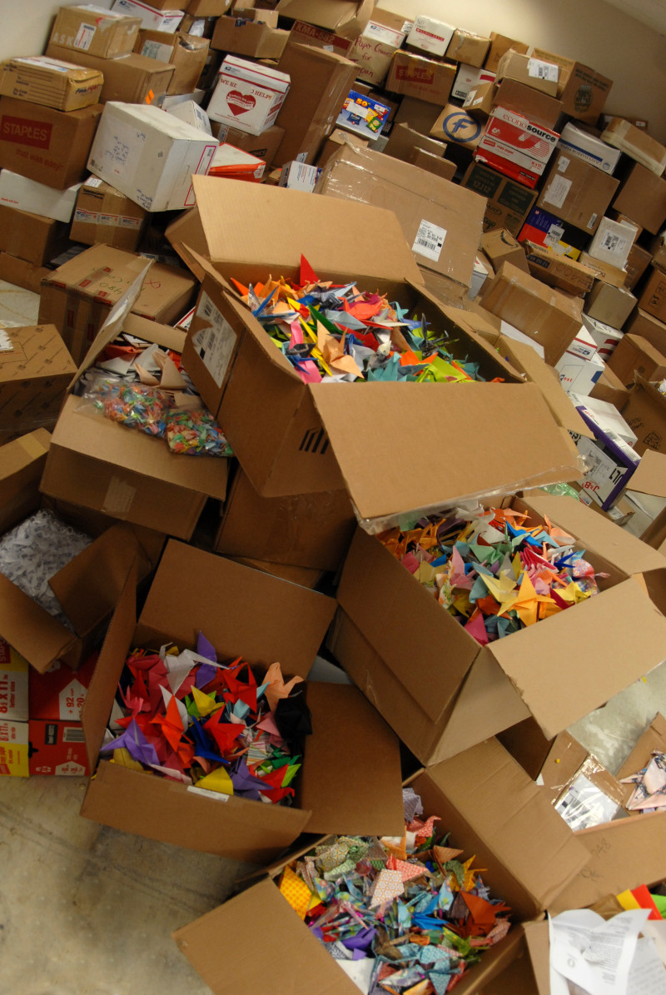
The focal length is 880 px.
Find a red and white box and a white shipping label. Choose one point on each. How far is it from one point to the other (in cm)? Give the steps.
Red and white box: at (516, 146), depth ≈ 394.5 cm
White shipping label: at (214, 340), depth ≈ 165.5 cm
Gap in the image plane ≈ 165.5 cm
Depth gap = 394.5 - 165.5 = 229.0 cm
Distance = √(gap in the image plane² + depth gap²) = √(165.5² + 229.0²) = 282.5 cm
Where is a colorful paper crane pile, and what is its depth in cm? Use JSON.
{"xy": [350, 332], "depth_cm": 172.7}
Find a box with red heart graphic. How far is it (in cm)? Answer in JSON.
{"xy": [248, 95], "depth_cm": 305.5}
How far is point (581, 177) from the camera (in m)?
4.091
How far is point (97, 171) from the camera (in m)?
2.621
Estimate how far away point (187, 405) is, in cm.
169.2
